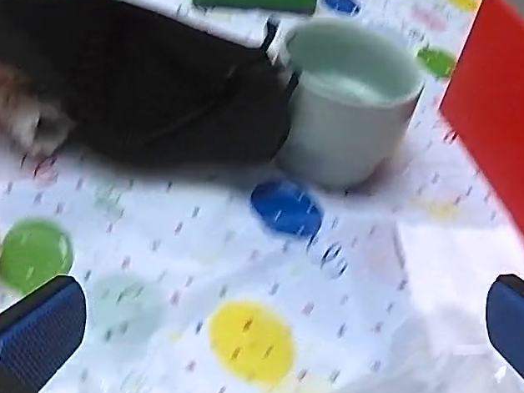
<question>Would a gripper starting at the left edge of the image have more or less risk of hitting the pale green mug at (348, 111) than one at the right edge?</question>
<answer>less</answer>
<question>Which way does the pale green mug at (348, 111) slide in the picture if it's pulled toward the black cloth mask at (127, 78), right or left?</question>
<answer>left</answer>
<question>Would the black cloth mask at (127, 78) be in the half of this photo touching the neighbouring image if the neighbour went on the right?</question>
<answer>no</answer>
